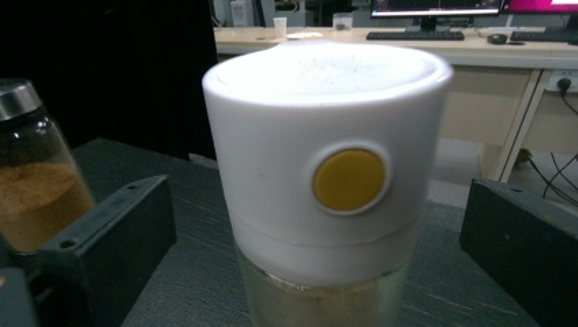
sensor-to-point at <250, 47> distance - 1.6 metres
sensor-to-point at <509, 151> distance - 1.3 metres
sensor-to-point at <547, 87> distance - 1.1 metres
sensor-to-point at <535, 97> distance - 1.2 metres
